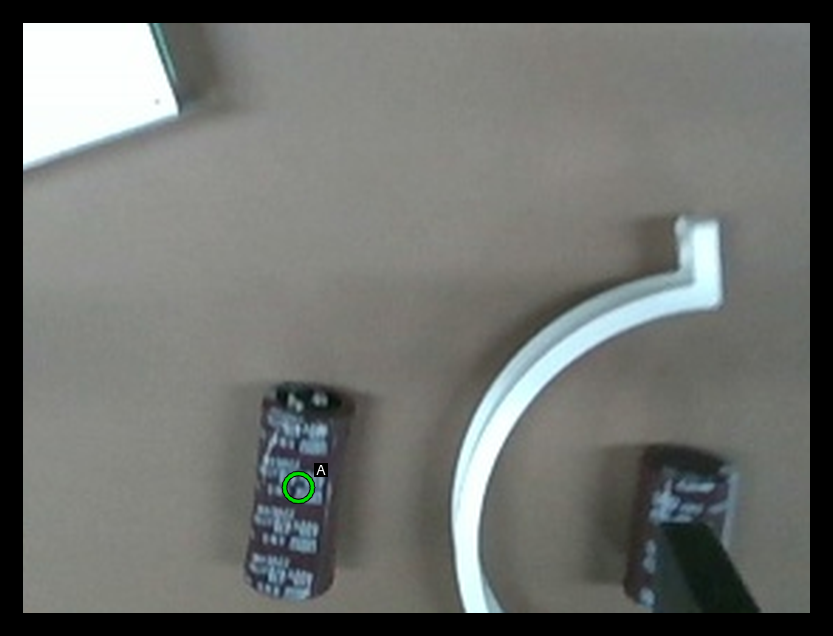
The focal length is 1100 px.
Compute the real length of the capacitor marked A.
6.7cm.
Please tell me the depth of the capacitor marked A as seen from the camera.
33.7cm.
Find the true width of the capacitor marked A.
2.5cm.
